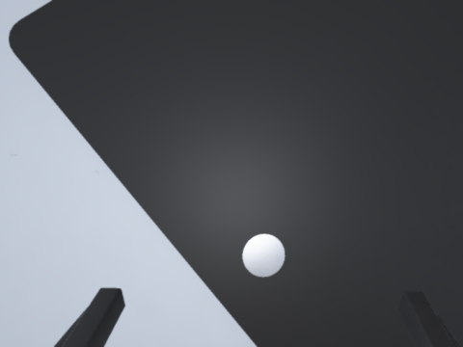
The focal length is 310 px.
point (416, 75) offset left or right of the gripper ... Right: 8.9cm
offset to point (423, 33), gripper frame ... Right: 9.5cm, up: 7.6cm and forward: 12.9cm
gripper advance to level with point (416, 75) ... 11.6cm
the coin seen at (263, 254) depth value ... 16.4cm
